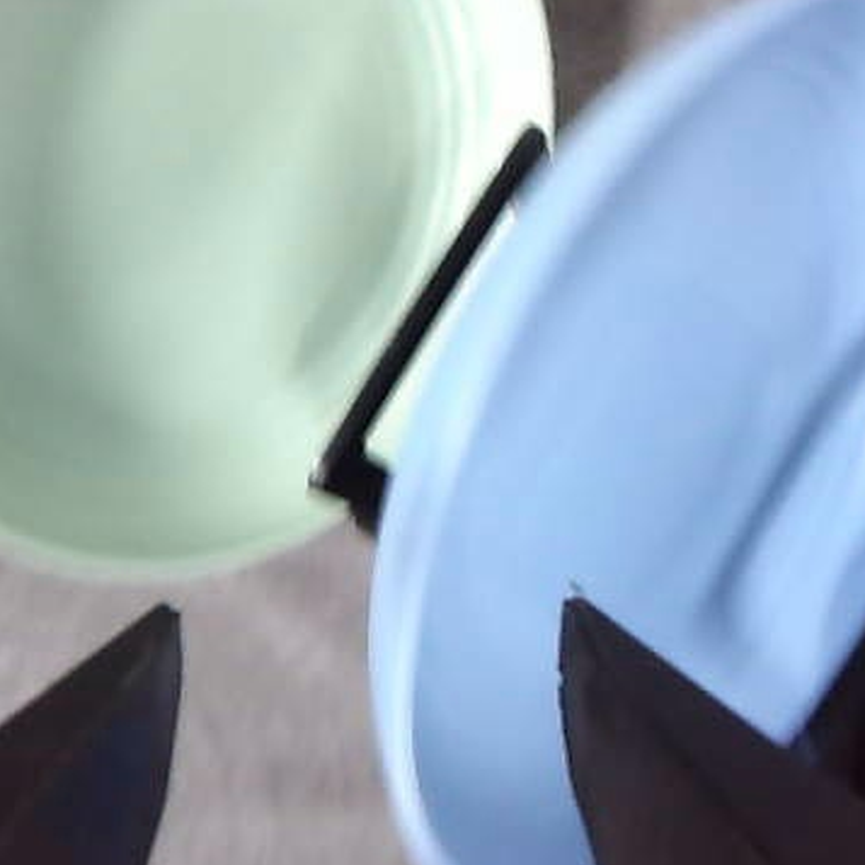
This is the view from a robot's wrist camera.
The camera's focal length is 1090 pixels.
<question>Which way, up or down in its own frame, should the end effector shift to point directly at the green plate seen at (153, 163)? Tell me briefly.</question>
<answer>It's up.</answer>
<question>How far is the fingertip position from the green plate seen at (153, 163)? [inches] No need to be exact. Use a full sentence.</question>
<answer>The separation between the fingertips and the green plate seen at (153, 163) measures 7 inches.</answer>
